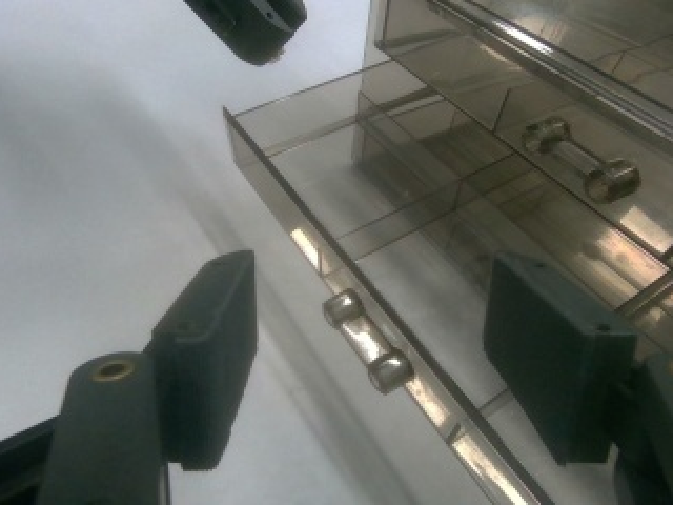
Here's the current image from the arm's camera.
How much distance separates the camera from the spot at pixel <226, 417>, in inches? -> 3in.
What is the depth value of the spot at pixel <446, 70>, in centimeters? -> 18cm.
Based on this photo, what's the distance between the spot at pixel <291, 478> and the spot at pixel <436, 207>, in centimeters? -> 13cm.
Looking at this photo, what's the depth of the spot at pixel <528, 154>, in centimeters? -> 15cm.
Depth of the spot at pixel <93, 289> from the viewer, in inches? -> 8in.
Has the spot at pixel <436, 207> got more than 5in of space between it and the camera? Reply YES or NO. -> YES.
